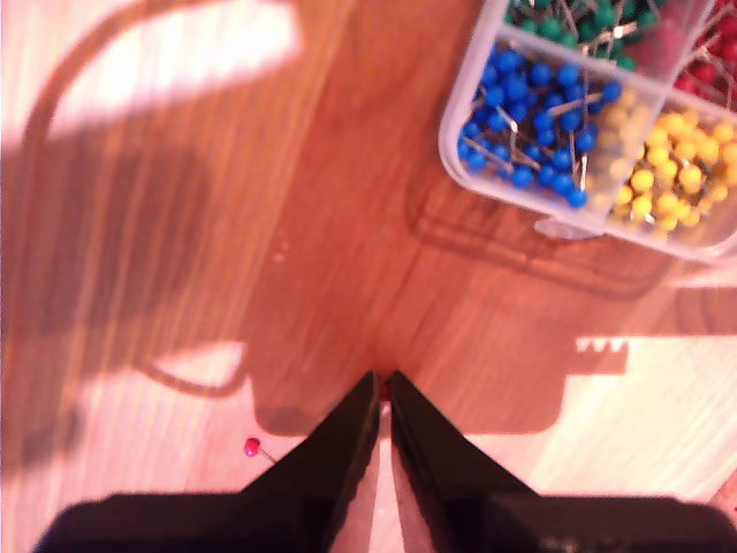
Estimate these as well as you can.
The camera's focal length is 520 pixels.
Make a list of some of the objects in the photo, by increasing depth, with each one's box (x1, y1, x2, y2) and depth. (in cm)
- yellow ball pin: [646, 126, 668, 147], 9.9 cm
- yellow ball pin: [675, 141, 698, 161], 10.1 cm
- yellow ball pin: [697, 138, 720, 166], 10.1 cm
- yellow ball pin: [646, 146, 669, 167], 10.1 cm
- yellow ball pin: [630, 169, 654, 192], 10.2 cm
- yellow ball pin: [655, 159, 678, 185], 10.2 cm
- yellow ball pin: [678, 166, 702, 194], 10.3 cm
- yellow ball pin: [615, 185, 633, 205], 10.4 cm
- yellow ball pin: [631, 196, 652, 220], 10.5 cm
- yellow ball pin: [656, 192, 679, 214], 10.5 cm
- yellow ball pin: [674, 199, 692, 219], 10.6 cm
- yellow ball pin: [709, 183, 728, 203], 10.7 cm
- clear plastic box: [439, 0, 737, 263], 10.7 cm
- yellow ball pin: [658, 215, 678, 232], 10.9 cm
- yellow ball pin: [679, 210, 700, 228], 11.0 cm
- red ball pin: [244, 437, 276, 464], 13.6 cm

